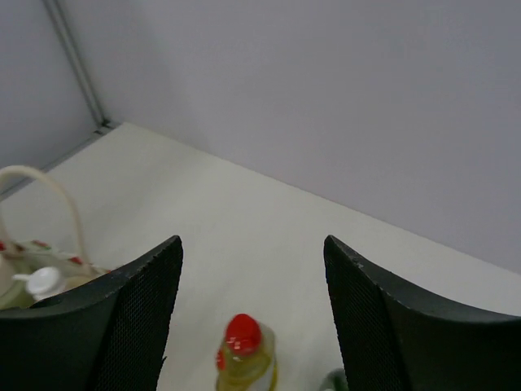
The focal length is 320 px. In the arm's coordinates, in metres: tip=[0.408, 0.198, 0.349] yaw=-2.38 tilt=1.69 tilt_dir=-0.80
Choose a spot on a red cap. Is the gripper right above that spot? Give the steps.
Red cap: pixel (242, 336)
Spot straight below the gripper: (253, 373)
Offset right in the image ≈ -0.008 m
Offset up in the image ≈ 0.013 m
Image right, in the arm's axes = (cos(yaw), sin(yaw)) = (cos(-2.38), sin(-2.38)) = (-0.724, -0.690)
Image up, in the arm's axes = (-sin(yaw), cos(yaw)) = (0.690, -0.724)
Move = offset right * image right + offset up * image up = -0.008 * (-0.724, -0.690) + 0.013 * (0.690, -0.724) = (0.015, -0.004) m
Goal = tip + move = (0.408, 0.198) + (0.015, -0.004) = (0.423, 0.194) m
Length of the move = sqrt(0.015^2 + (-0.004)^2) = 0.016 m
Lined up (within 0.02 m)? 0.016 < 0.02, so yes
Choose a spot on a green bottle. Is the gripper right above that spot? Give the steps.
Green bottle: pixel (334, 379)
Spot straight below the gripper: (253, 373)
Offset right in the image ≈ 0.077 m
Offset up in the image ≈ 0.007 m
Image right, in the arm's axes = (cos(yaw), sin(yaw)) = (cos(-2.38), sin(-2.38)) = (-0.724, -0.690)
Image up, in the arm's axes = (-sin(yaw), cos(yaw)) = (0.690, -0.724)
Move = offset right * image right + offset up * image up = 0.077 * (-0.724, -0.690) + 0.007 * (0.690, -0.724) = (-0.051, -0.058) m
Goal = tip + move = (0.408, 0.198) + (-0.051, -0.058) = (0.357, 0.140) m
Length of the move = sqrt((-0.051)^2 + (-0.058)^2) = 0.077 m
Lined up (within 0.02 m)? 0.077 >= 0.02, so no
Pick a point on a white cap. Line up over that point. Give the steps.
White cap: pixel (45, 283)
Spot straight below the gripper: (253, 373)
Offset right in the image ≈ -0.211 m
Offset up in the image ≈ 0.079 m
Image right, in the arm's axes = (cos(yaw), sin(yaw)) = (cos(-2.38), sin(-2.38)) = (-0.724, -0.690)
Image up, in the arm's axes = (-sin(yaw), cos(yaw)) = (0.690, -0.724)
Move = offset right * image right + offset up * image up = -0.211 * (-0.724, -0.690) + 0.079 * (0.690, -0.724) = (0.207, 0.088) m
Goal = tip + move = (0.408, 0.198) + (0.207, 0.088) = (0.615, 0.286) m
Length of the move = sqrt(0.207^2 + 0.088^2) = 0.225 m
Lined up before moving (within 0.02 m)? 0.225 >= 0.02, so no
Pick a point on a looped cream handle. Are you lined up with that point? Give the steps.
Looped cream handle: pixel (10, 171)
Spot straight below the gripper: (253, 373)
Offset right in the image ≈ -0.246 m
Offset up in the image ≈ 0.155 m
Image right, in the arm's axes = (cos(yaw), sin(yaw)) = (cos(-2.38), sin(-2.38)) = (-0.724, -0.690)
Image up, in the arm's axes = (-sin(yaw), cos(yaw)) = (0.690, -0.724)
Move = offset right * image right + offset up * image up = -0.246 * (-0.724, -0.690) + 0.155 * (0.690, -0.724) = (0.285, 0.058) m
Goal = tip + move = (0.408, 0.198) + (0.285, 0.058) = (0.693, 0.256) m
Length of the move = sqrt(0.285^2 + 0.058^2) = 0.291 m
Lined up (within 0.02 m)? 0.291 >= 0.02, so no
